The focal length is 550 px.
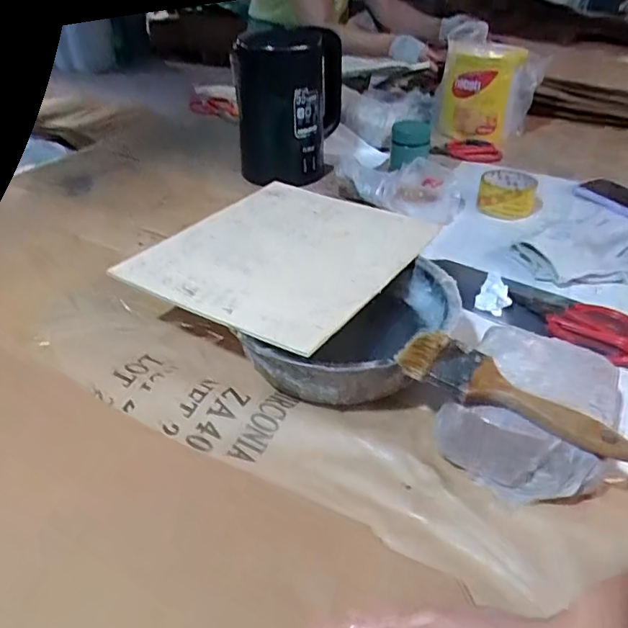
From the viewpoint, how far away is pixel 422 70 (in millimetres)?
1640

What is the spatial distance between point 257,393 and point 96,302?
259mm

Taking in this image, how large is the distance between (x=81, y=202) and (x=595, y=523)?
0.860 metres

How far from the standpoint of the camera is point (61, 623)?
0.317m

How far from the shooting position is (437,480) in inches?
17.04

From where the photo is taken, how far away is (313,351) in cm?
45.0

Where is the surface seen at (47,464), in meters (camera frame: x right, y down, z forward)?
(-0.196, 0.111, 0.408)

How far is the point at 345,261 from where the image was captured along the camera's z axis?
1.892 feet

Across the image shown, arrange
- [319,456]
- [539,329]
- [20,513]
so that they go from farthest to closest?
[539,329] → [319,456] → [20,513]

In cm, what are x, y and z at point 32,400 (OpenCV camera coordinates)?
(-23.9, 7.3, 46.7)

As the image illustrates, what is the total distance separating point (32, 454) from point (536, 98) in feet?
4.369

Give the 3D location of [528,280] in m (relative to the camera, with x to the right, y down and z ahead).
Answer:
(0.276, -0.043, 0.708)

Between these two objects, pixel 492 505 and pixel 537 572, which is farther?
pixel 492 505

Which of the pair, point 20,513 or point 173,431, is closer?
point 20,513

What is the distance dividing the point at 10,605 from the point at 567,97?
1472 millimetres

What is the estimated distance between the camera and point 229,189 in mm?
945

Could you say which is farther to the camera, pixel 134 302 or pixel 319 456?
pixel 134 302

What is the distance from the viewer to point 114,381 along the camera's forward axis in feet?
1.735

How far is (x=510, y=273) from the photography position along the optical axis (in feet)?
2.348

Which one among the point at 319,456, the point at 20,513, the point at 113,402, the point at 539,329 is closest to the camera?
the point at 20,513

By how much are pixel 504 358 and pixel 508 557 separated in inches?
6.34

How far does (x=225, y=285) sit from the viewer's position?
21.04 inches

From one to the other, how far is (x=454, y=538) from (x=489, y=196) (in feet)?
1.969
